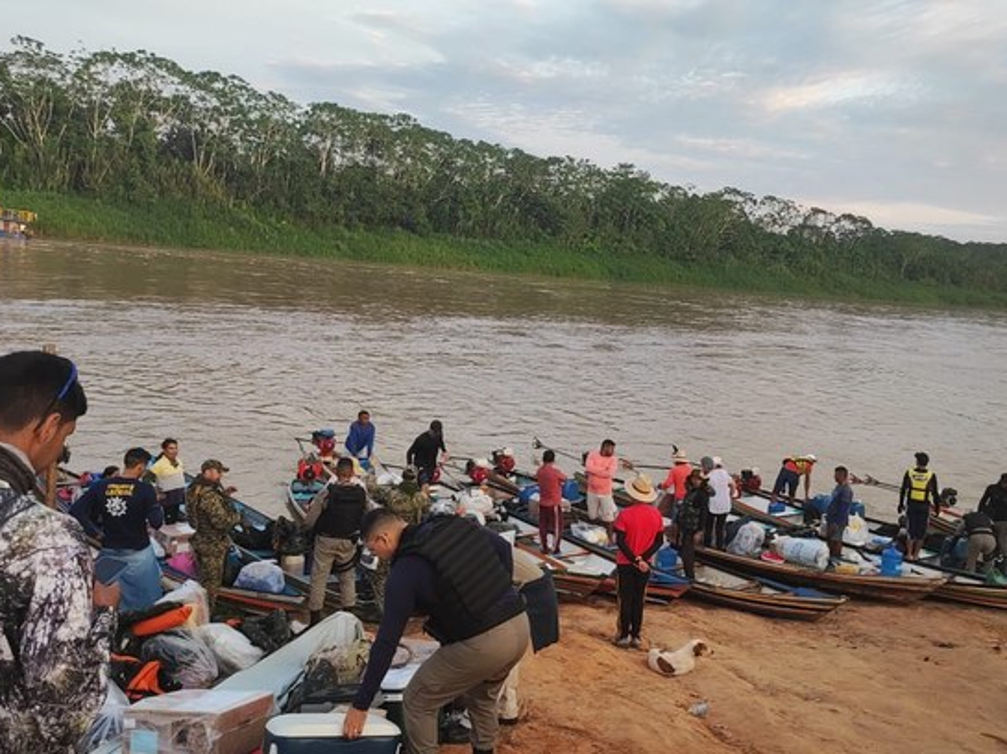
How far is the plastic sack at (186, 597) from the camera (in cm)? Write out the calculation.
Edges: (169, 590), (208, 622)
Real size ≈ 31.0 cm
Size in pixels = √((208 - 169)² + (622 - 590)²) = 50 px
Focal length ≈ 890 px
Distance from the camera = focal length · real size / size in pixels = 890 · 31.0 / 50 = 551.8 cm
